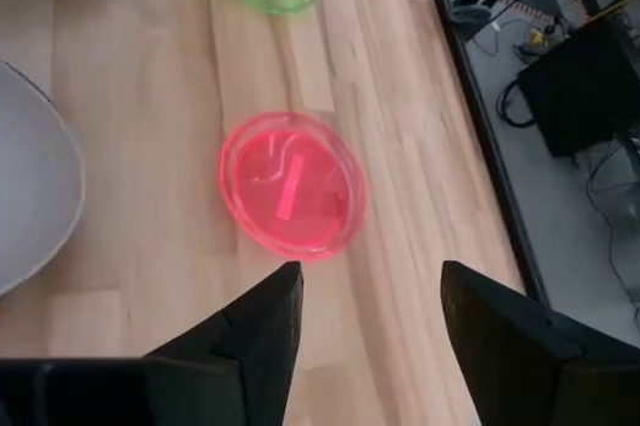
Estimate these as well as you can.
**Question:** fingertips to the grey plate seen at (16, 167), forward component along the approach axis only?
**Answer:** ~6.7 in.

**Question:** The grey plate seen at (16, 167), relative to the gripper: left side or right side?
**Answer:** Left.

